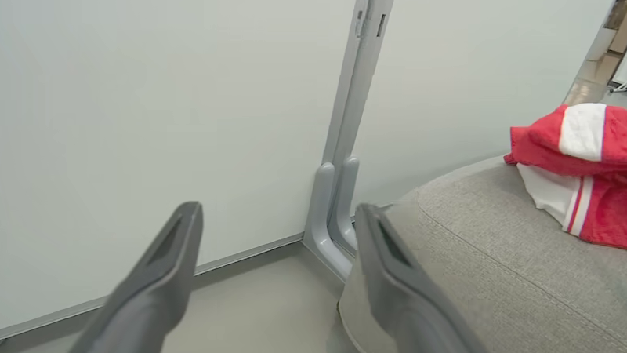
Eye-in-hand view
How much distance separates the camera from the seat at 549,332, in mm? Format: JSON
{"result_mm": 345}
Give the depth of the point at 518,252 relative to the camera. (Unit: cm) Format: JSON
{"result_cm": 39.6}
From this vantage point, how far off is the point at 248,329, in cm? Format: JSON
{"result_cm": 57.4}
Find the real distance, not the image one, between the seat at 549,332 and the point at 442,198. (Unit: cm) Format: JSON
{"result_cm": 16.8}
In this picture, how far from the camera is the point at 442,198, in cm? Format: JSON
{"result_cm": 45.2}
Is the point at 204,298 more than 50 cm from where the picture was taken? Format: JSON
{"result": true}
